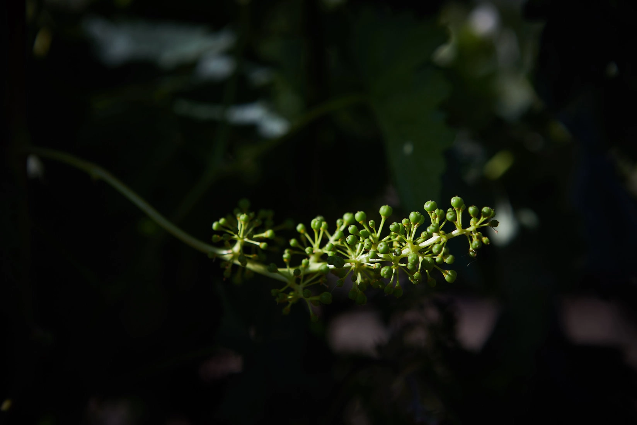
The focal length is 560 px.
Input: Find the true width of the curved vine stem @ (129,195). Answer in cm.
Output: 0.3 cm
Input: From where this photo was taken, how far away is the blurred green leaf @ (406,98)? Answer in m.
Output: 0.201 m
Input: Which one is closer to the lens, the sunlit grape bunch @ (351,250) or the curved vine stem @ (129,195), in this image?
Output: The sunlit grape bunch
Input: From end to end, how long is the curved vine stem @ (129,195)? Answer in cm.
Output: 7.2 cm
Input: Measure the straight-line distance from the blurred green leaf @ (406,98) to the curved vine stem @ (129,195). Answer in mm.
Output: 102 mm
